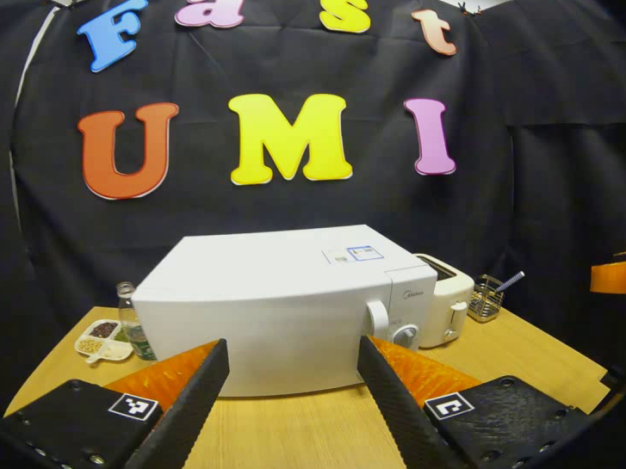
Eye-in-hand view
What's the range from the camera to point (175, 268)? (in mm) 349 millimeters, roughly.
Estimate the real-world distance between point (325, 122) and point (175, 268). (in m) Somewhere around 0.602 meters.
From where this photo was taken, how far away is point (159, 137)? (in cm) Roughly 59.8 centimeters.
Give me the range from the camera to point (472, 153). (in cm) 81.6 centimeters from the camera.
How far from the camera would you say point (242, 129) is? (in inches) Its depth is about 26.2 inches.
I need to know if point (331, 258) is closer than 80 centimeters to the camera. Yes.
